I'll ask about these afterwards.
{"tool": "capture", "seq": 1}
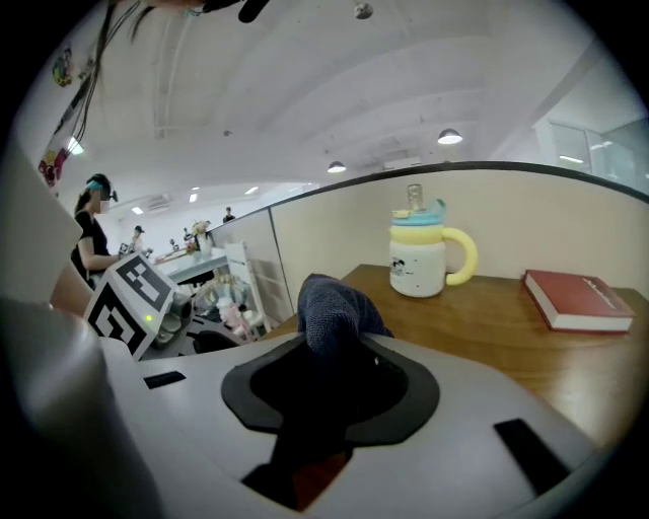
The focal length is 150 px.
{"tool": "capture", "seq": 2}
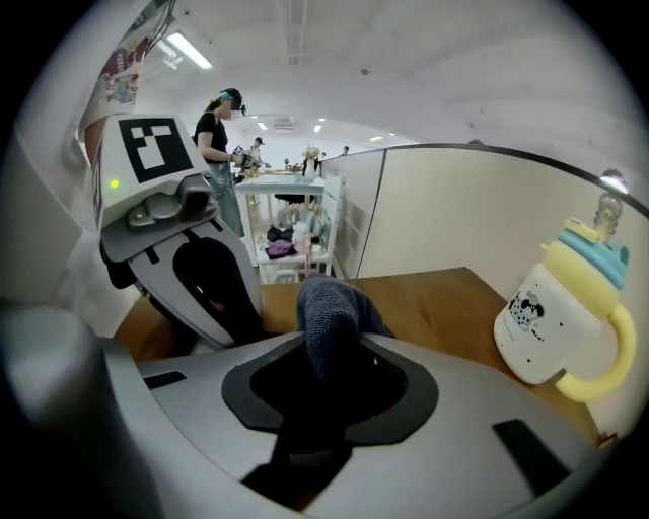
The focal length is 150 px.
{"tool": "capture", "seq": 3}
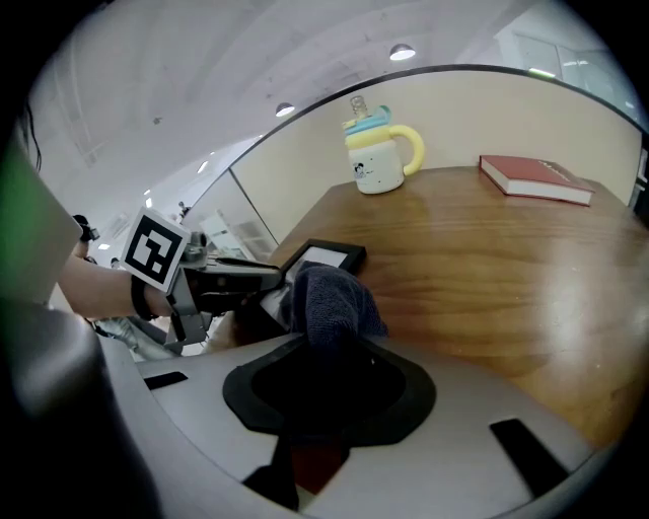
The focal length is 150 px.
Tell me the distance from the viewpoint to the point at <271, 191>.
0.64 m
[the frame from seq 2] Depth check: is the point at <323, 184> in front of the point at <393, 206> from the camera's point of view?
No
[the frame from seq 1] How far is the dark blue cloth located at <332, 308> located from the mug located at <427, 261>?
0.23 m
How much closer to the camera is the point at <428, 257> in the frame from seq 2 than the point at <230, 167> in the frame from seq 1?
2.66 m
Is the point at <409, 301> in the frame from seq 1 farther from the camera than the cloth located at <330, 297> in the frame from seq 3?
Yes
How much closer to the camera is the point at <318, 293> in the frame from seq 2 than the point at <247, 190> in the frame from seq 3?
0.58 m
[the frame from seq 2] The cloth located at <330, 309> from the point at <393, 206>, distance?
0.57 m
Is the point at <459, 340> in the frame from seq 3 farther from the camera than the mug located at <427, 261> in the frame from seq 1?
No
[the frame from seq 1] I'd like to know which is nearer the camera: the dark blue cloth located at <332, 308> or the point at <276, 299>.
The dark blue cloth located at <332, 308>
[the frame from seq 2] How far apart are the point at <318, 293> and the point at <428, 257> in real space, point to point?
0.41 m
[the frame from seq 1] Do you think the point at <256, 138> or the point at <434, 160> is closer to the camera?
The point at <256, 138>
